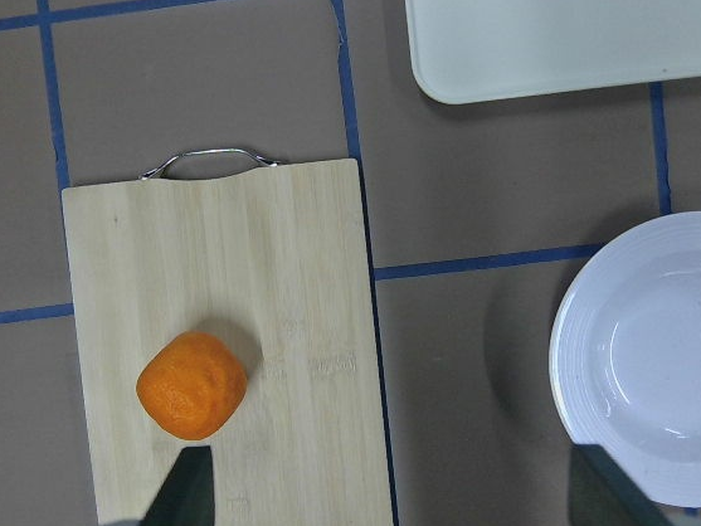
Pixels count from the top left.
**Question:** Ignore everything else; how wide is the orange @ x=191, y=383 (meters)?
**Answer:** approximately 0.071 m

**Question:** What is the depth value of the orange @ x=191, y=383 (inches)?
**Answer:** approximately 16.2 in

